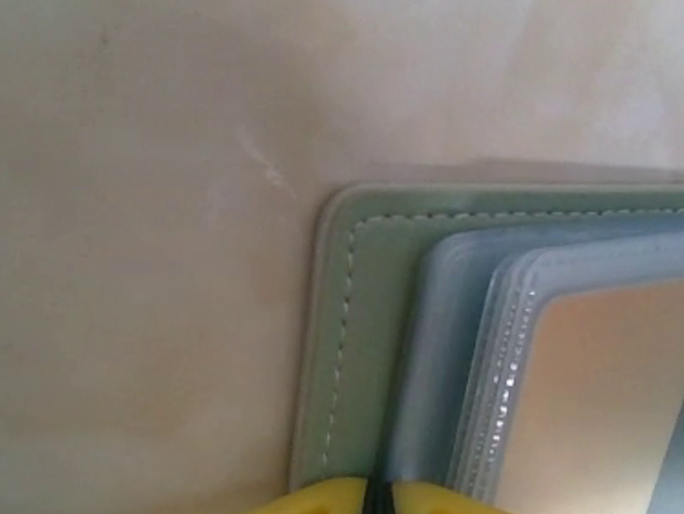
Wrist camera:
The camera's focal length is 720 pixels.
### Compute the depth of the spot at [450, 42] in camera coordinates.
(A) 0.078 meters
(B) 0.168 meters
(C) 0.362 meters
A

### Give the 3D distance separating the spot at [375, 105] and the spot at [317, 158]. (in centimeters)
0.9 centimeters.

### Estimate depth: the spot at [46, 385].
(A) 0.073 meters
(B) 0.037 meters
A

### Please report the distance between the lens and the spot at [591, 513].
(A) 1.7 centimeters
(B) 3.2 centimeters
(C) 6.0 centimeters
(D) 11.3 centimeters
D

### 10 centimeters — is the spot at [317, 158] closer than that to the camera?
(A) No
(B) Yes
B

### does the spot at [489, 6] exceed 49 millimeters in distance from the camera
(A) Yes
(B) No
A

